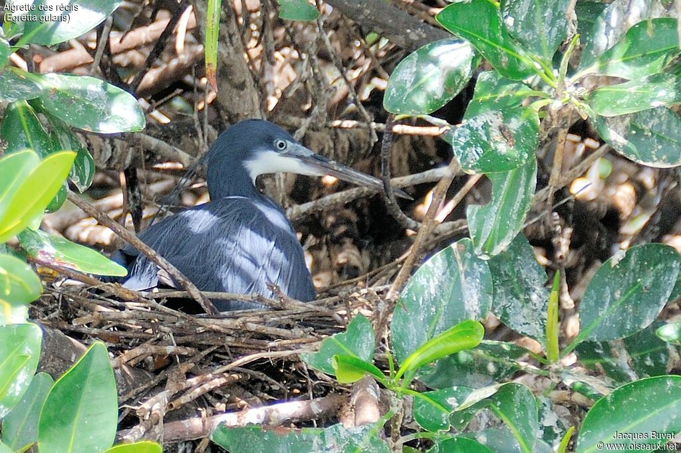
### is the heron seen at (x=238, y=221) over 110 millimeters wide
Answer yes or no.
yes

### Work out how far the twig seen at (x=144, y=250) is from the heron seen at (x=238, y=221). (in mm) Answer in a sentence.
distance from the twig seen at (x=144, y=250) to the heron seen at (x=238, y=221) is roughly 313 millimeters

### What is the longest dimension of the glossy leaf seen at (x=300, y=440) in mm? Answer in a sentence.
The estimated length of the glossy leaf seen at (x=300, y=440) is 128 millimeters.

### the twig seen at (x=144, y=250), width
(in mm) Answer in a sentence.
Side to side, the width of the twig seen at (x=144, y=250) is about 7 millimeters.

